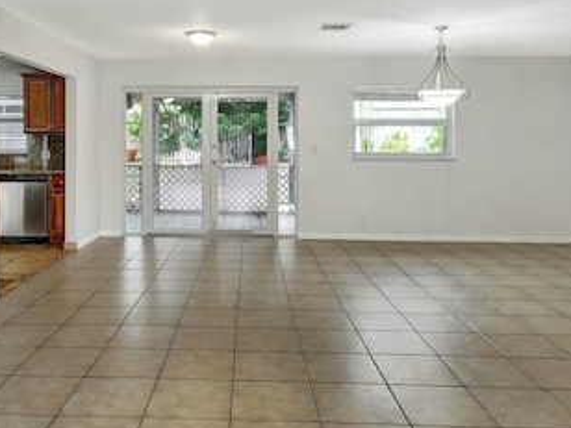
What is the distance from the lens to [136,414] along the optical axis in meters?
2.44

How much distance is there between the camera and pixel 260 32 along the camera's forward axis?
15.7 feet

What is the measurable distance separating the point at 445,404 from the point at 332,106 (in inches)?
176

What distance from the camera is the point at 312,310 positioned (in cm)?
403

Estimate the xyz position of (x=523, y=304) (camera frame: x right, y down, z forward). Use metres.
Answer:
(1.86, 0.68, 4.37)

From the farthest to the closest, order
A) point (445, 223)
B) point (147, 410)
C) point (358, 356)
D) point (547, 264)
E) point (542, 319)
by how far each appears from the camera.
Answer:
point (445, 223) → point (547, 264) → point (542, 319) → point (358, 356) → point (147, 410)

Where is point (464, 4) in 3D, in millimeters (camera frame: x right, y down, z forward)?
(1409, -1690, 4014)

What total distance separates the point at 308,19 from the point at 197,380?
312 centimetres

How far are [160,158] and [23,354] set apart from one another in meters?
3.96

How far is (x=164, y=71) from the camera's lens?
6315 millimetres

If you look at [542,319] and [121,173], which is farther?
[121,173]

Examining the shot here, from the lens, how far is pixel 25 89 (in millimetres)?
5789

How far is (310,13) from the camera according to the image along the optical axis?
4.15 meters

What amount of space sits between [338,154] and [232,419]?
4604 millimetres

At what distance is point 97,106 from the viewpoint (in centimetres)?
631

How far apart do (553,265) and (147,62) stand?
527 cm

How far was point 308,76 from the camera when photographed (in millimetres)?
6464

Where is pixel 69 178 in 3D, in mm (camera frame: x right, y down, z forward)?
(-2608, -427, 5744)

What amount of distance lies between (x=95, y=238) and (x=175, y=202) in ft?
3.74

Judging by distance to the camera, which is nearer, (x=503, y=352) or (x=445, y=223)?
(x=503, y=352)

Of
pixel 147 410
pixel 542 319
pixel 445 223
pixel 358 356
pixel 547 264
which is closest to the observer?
pixel 147 410

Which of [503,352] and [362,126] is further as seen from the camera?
[362,126]

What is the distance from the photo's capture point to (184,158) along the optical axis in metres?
6.64
